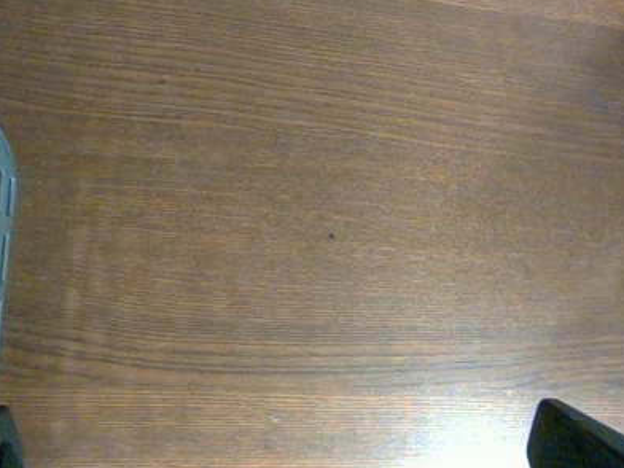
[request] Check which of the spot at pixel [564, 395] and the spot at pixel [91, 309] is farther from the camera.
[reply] I'd go with the spot at pixel [564, 395].
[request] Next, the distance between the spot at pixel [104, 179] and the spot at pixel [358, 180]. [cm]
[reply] Straight line: 17.0 cm.
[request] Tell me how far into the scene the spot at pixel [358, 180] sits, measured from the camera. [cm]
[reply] 36.2 cm.
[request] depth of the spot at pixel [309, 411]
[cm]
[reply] It's roughly 34.7 cm from the lens.
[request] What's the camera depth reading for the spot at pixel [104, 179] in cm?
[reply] It's roughly 32.5 cm from the lens.
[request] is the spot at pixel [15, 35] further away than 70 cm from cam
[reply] No
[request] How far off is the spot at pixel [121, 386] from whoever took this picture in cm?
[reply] Close to 32.2 cm.
